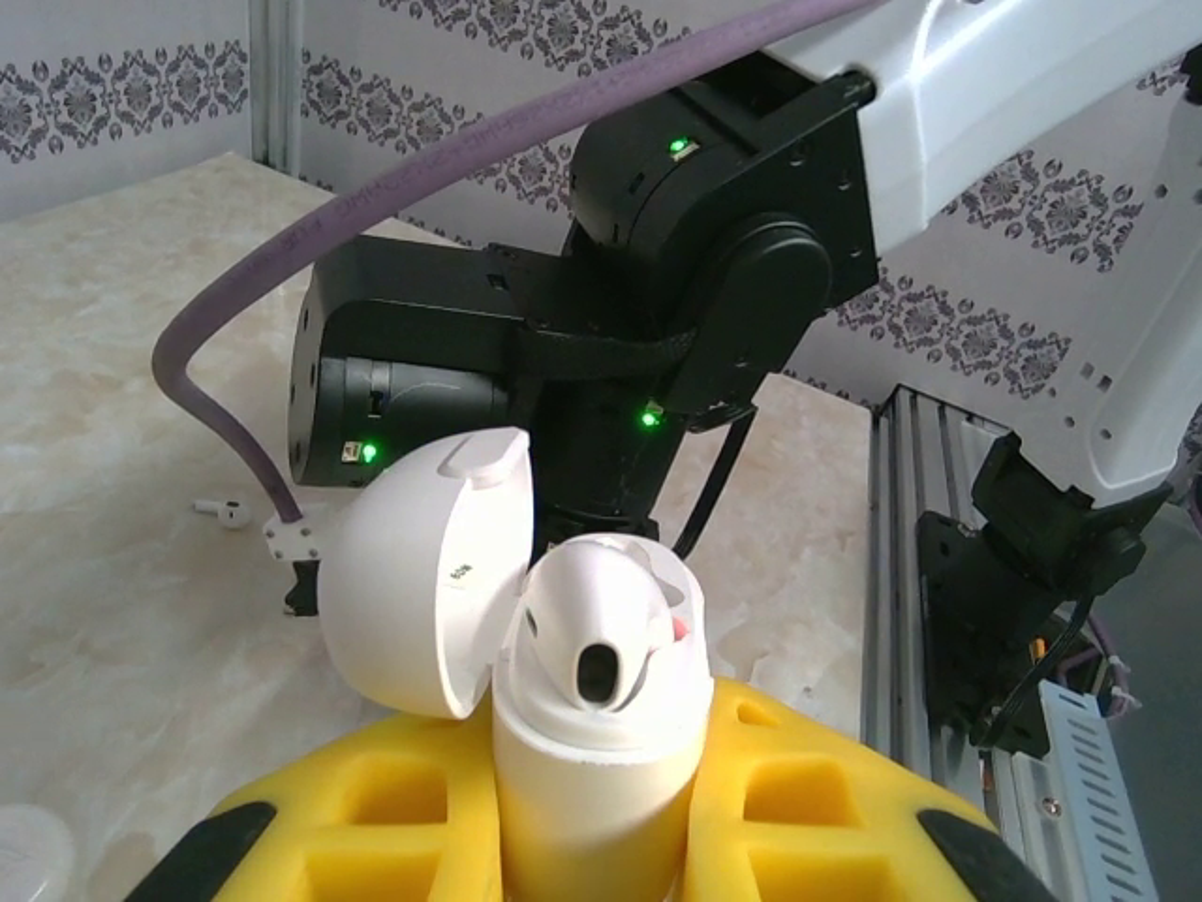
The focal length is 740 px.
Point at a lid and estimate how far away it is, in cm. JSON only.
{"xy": [427, 553], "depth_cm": 6.4}
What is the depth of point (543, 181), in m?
0.76
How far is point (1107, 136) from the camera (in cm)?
58.9
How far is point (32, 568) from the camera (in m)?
0.35
